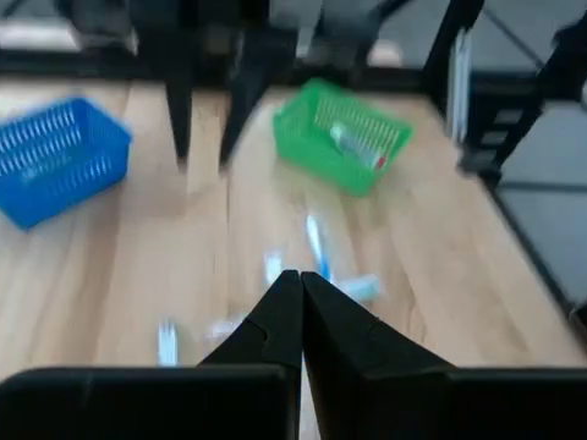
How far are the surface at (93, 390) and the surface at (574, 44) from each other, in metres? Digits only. 0.84
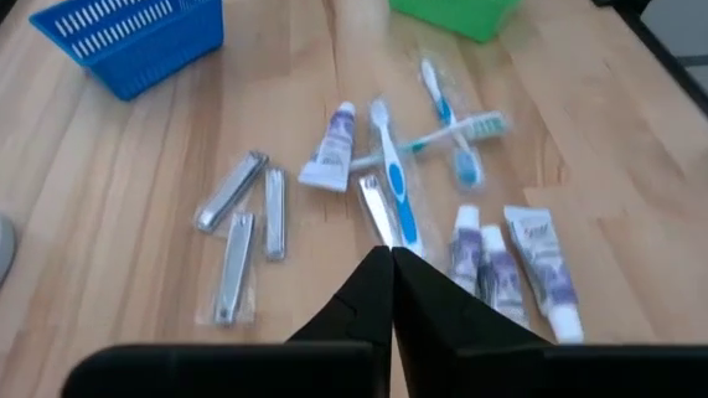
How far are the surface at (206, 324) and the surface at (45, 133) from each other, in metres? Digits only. 0.26
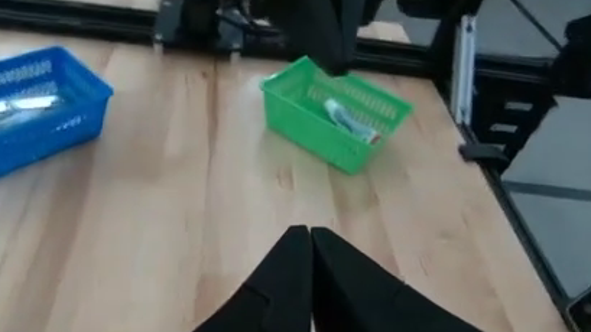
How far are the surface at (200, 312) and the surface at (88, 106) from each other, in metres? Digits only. 0.24
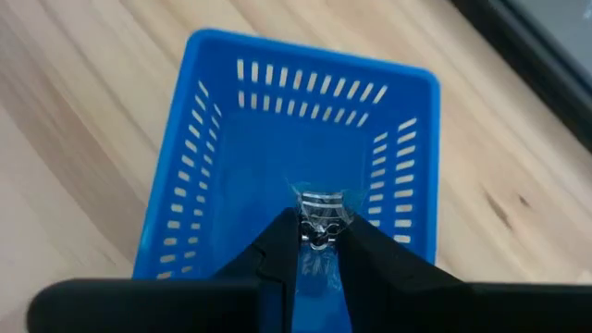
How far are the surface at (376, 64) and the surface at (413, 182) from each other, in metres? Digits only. 0.06
